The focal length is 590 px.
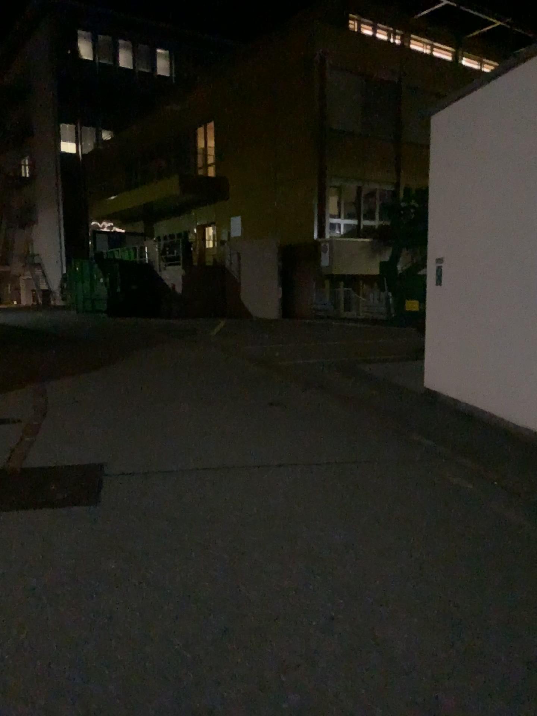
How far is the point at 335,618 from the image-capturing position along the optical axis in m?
2.54

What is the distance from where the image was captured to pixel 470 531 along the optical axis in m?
3.46

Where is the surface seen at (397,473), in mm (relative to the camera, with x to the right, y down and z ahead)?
(964, 910, 4387)

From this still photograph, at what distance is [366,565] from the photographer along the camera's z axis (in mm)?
3023

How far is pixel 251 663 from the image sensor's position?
2.24 m

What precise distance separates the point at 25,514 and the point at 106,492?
20.6 inches

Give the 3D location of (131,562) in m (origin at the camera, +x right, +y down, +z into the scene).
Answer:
(-0.68, 1.07, 2.97)

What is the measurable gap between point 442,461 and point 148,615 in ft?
9.36

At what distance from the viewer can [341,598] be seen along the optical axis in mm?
2695

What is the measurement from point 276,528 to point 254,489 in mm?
602

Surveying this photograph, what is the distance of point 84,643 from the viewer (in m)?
2.33

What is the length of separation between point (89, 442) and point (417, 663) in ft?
11.2

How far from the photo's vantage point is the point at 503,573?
299 cm

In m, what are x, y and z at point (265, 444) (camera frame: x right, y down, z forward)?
(-0.01, 0.79, 4.91)

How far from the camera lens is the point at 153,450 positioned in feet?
15.5

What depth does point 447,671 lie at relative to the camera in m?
2.23

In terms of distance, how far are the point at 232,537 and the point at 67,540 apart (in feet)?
2.94
